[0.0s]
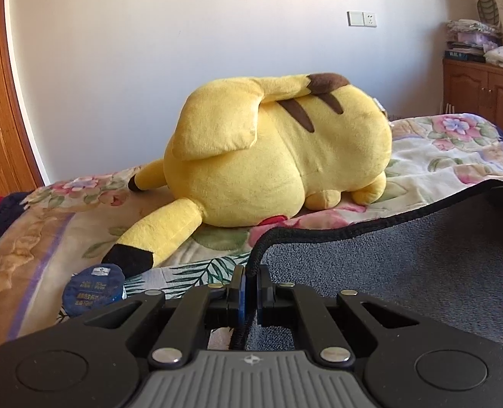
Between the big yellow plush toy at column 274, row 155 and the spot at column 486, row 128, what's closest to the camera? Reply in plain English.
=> Comparing how far the big yellow plush toy at column 274, row 155 and the spot at column 486, row 128 are from the camera, the nearer is the big yellow plush toy at column 274, row 155.
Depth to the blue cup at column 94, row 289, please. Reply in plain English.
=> The camera's distance to the blue cup at column 94, row 289 comes out to 0.226 meters.
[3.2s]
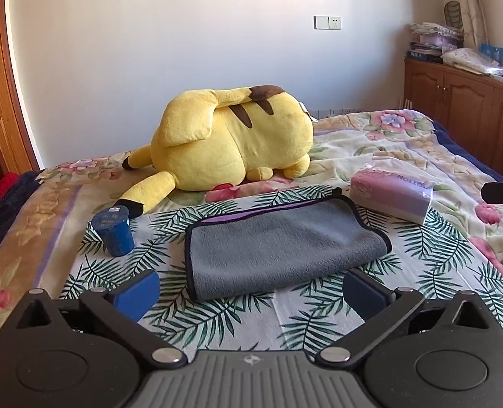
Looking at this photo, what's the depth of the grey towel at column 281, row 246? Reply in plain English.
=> Along the camera's viewing axis, the grey towel at column 281, row 246 is 0.421 meters out.
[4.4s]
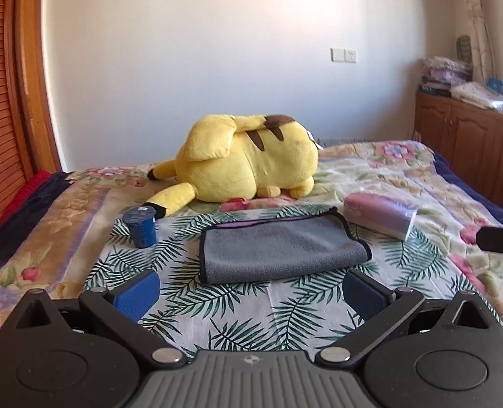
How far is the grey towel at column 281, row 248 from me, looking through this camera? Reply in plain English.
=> The grey towel at column 281, row 248 has a depth from the camera of 0.511 meters.
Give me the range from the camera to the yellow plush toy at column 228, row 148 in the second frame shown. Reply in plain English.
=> Along the camera's viewing axis, the yellow plush toy at column 228, row 148 in the second frame shown is 0.613 meters out.
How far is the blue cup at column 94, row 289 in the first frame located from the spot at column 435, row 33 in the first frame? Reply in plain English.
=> The straight-line distance between the blue cup at column 94, row 289 in the first frame and the spot at column 435, row 33 in the first frame is 1.949 meters.
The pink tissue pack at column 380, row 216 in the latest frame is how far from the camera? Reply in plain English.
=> The camera sees the pink tissue pack at column 380, row 216 in the latest frame at a depth of 0.543 meters.
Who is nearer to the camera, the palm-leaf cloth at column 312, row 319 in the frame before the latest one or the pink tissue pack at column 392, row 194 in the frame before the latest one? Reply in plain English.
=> Between the palm-leaf cloth at column 312, row 319 in the frame before the latest one and the pink tissue pack at column 392, row 194 in the frame before the latest one, the one that comes first in depth is the palm-leaf cloth.
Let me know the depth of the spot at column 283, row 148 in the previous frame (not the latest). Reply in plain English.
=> The distance between the lens and the spot at column 283, row 148 in the previous frame (not the latest) is 0.640 meters.
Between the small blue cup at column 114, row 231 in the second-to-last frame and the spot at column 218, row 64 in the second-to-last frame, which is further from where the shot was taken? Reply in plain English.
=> Of the spot at column 218, row 64 in the second-to-last frame and the small blue cup at column 114, row 231 in the second-to-last frame, the more distant from the viewpoint is the spot at column 218, row 64 in the second-to-last frame.
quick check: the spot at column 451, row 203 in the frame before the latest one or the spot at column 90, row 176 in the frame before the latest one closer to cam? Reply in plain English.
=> Of the spot at column 451, row 203 in the frame before the latest one and the spot at column 90, row 176 in the frame before the latest one, nearest the camera position is the spot at column 451, row 203 in the frame before the latest one.
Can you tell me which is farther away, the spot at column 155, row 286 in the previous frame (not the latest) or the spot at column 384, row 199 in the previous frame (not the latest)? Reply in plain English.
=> As for the spot at column 155, row 286 in the previous frame (not the latest) and the spot at column 384, row 199 in the previous frame (not the latest), the farther away is the spot at column 384, row 199 in the previous frame (not the latest).
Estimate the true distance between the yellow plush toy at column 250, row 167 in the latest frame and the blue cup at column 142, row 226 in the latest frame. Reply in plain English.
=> A straight line from the yellow plush toy at column 250, row 167 in the latest frame to the blue cup at column 142, row 226 in the latest frame would be 0.332 meters long.
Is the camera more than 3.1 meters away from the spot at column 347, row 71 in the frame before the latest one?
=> no
